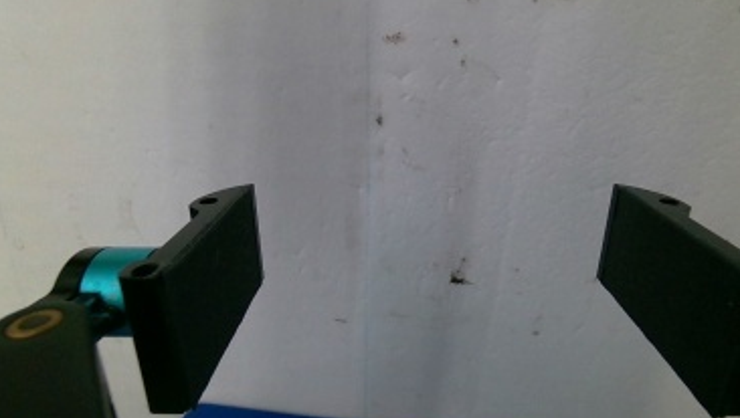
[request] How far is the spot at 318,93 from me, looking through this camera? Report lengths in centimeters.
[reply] 17.6 centimetres.
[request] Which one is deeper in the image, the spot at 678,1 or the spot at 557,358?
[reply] The spot at 557,358.
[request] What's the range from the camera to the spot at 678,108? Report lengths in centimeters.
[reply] 15.6 centimetres.
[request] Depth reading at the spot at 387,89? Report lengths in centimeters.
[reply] 17.2 centimetres.
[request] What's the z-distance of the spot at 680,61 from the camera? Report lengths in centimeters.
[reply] 15.2 centimetres.
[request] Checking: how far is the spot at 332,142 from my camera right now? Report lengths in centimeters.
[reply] 18.1 centimetres.
